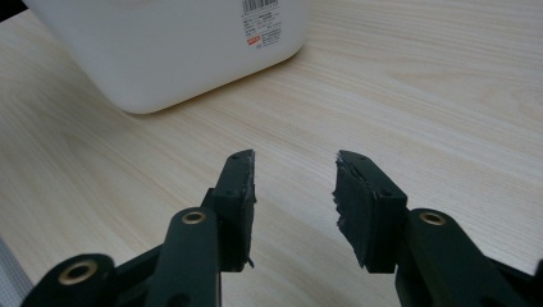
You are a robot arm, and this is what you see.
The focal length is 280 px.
Less than 10 centimetres between the lens and the spot at pixel (324, 197)?
No
In terms of distance from the camera, does the spot at pixel (452, 145) exceed the spot at pixel (526, 40)?
No
What's the range from the camera to the spot at pixel (397, 145)?
17.1 centimetres
The spot at pixel (363, 251) is it farther from camera than the spot at pixel (110, 94)?
No
What is the distance between the camera and the spot at pixel (105, 82)?
18.5 centimetres
Kindly provide the distance between the spot at pixel (324, 197) and the spot at pixel (105, 82).
16.1 centimetres
what's the real distance the spot at pixel (452, 145) to the spot at pixel (397, 145)
3.1 centimetres
